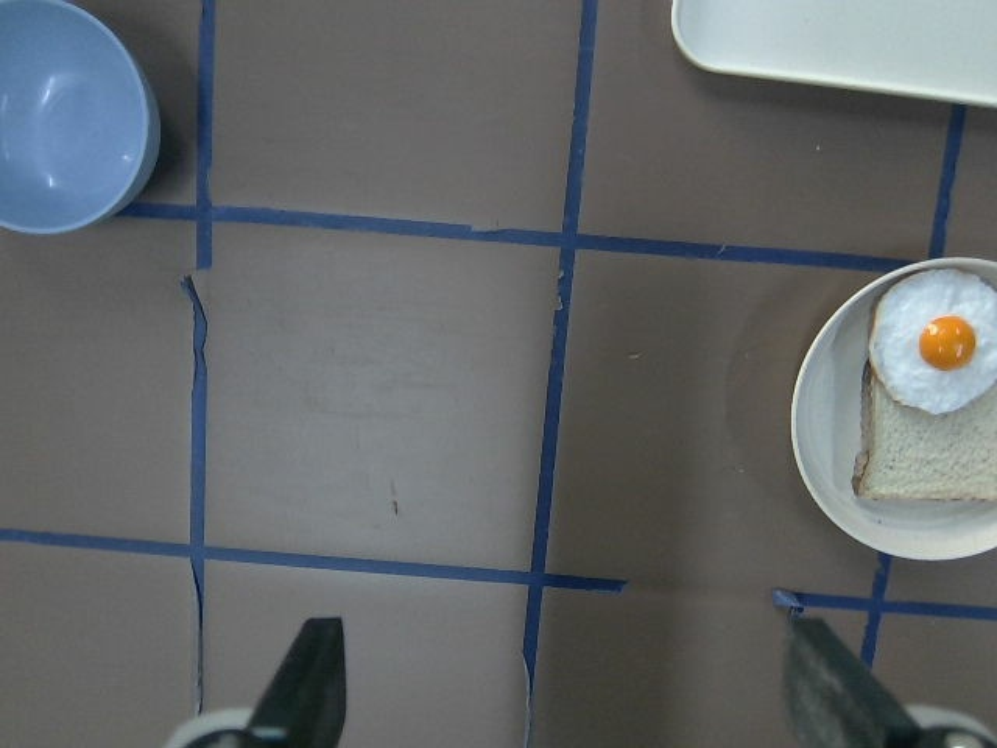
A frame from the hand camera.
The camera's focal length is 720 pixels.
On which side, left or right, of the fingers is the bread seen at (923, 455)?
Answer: Looks like right.
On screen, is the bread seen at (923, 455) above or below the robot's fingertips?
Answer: The bread seen at (923, 455) appears above the robot's fingertips in the picture.
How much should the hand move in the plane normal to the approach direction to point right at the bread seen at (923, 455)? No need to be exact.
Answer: Go 0.26 meters right and 0.03 meters down.
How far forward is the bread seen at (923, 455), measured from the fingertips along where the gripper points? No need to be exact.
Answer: It's 0.31 meters.
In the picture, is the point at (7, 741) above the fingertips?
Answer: No.
